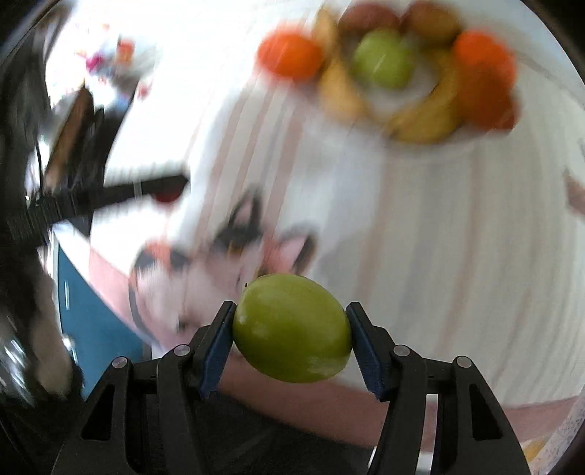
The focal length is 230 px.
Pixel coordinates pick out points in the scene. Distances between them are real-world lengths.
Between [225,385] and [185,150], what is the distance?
29.2 centimetres

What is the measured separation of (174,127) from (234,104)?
0.357 ft

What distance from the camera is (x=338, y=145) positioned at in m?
0.19

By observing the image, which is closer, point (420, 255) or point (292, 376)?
point (292, 376)

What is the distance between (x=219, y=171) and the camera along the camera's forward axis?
0.23 metres

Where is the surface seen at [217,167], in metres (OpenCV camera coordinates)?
(-0.083, -0.090, 0.234)

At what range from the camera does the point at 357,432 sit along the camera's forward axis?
0.16m

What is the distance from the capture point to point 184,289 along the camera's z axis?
0.24 meters

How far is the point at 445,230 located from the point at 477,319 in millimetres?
87

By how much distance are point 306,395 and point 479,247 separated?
0.21 m

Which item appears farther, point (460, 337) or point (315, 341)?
point (460, 337)

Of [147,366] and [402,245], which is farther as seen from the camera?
[402,245]

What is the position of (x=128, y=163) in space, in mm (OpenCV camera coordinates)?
(-298, -154, 312)

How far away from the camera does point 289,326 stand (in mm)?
89

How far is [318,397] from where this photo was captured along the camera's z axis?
17.8 centimetres

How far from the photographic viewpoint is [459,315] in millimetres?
147

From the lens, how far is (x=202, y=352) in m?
0.07

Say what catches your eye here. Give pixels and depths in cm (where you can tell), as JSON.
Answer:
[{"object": "green fruit", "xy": [293, 327], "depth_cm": 8.9}, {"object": "blue cabinet", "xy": [91, 311]}]
